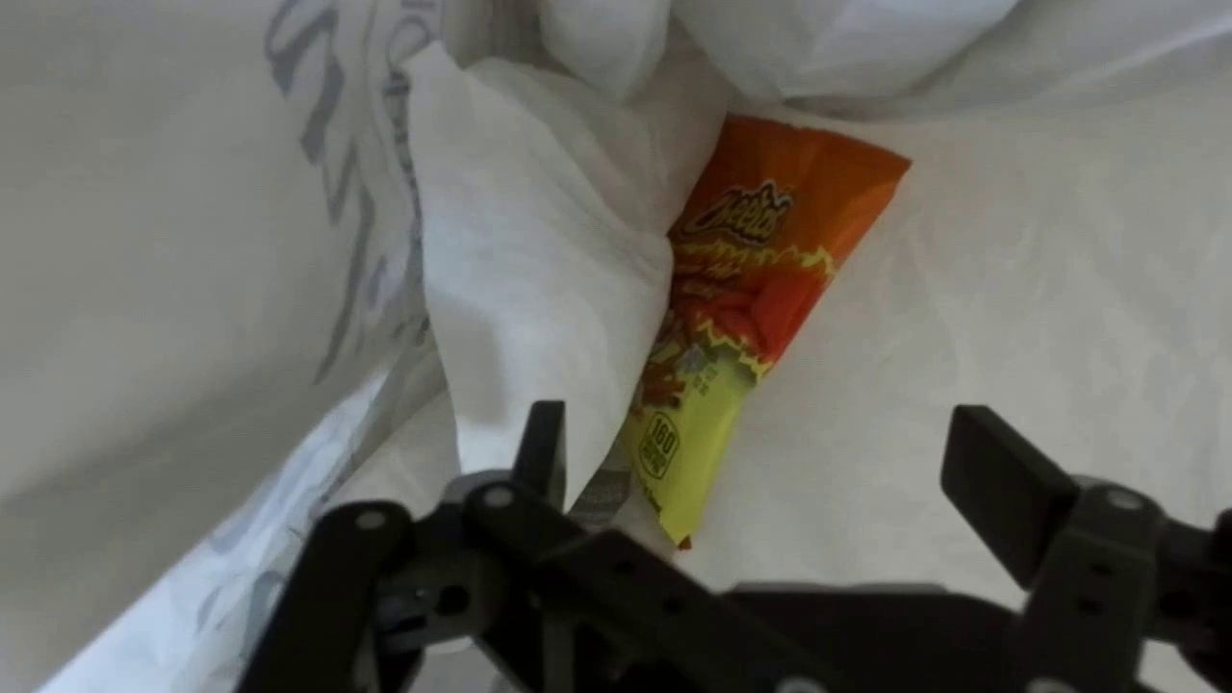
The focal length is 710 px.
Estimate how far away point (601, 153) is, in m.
0.205
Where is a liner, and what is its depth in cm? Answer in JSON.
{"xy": [558, 221], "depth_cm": 18.5}
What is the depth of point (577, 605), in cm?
8.9
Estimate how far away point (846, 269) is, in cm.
23.7
